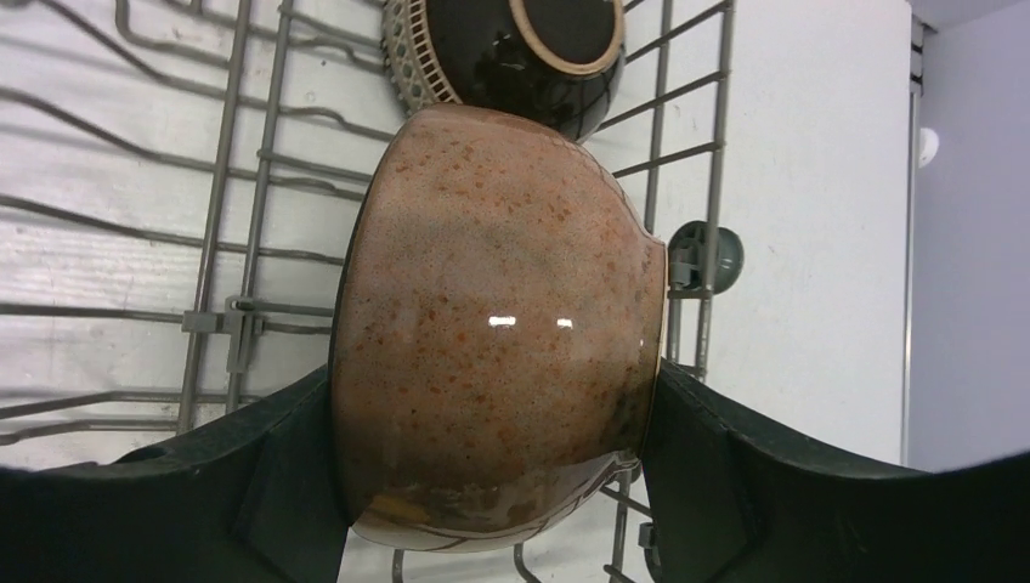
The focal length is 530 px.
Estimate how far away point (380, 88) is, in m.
0.233
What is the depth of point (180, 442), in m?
0.080
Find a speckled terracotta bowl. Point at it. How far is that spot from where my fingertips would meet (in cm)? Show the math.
Where the fingertips would meet: at (500, 355), depth ≈ 14.9 cm
Speckled terracotta bowl: at (498, 304), depth ≈ 10.0 cm
Ahead = object depth - fingertip depth = 10.0 - 14.9 = -4.9 cm
Right of the fingertips ≈ 0.1 cm
Down from the fingertips ≈ -1.6 cm
Straight-line distance = √(ahead² + right² + down²) = √((-4.9)² + 0.1² + (-1.6)²) = 5.2 cm
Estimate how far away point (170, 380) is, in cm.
19.4
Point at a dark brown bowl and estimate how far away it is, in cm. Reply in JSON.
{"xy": [522, 37], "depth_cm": 19.4}
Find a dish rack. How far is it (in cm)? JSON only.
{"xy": [238, 194], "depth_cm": 20.6}
